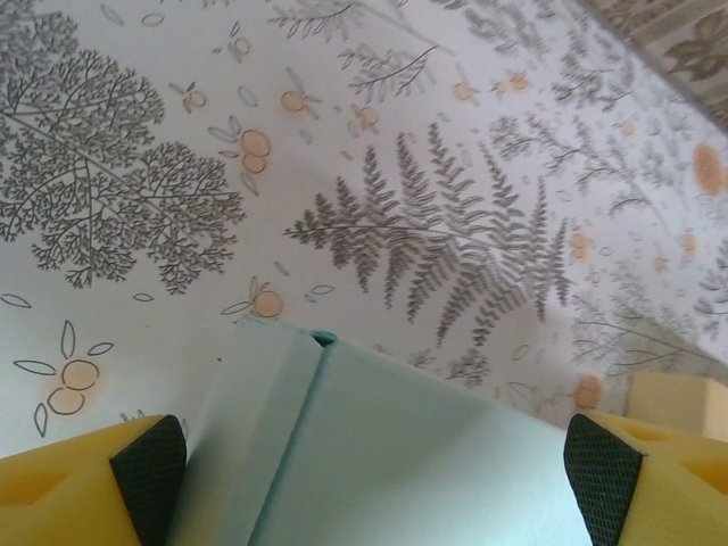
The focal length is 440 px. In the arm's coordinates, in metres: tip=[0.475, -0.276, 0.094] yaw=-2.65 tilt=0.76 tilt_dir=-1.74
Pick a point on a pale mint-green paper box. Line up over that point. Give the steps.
Pale mint-green paper box: pixel (332, 444)
Spot straight below the gripper: (376, 435)
Error right in the picture ≈ -0.014 m
Error up in the picture ≈ 0.003 m
Picture right, in the arm's axes = (cos(yaw), sin(yaw)) = (cos(-2.65), sin(-2.65)) = (-0.882, -0.472)
Picture up, in the arm's axes = (-sin(yaw), cos(yaw)) = (0.472, -0.882)
Move = error right * picture right + error up * picture up = -0.014 * (-0.882, -0.472) + 0.003 * (0.472, -0.882) = (0.014, 0.004) m
Target = tip + move = (0.475, -0.276) + (0.014, 0.004) = (0.489, -0.272) m
Distance to move = sqrt(0.014^2 + 0.004^2) = 0.015 m
Lined up before the move (within 0.02 m)? 0.015 < 0.02, so yes
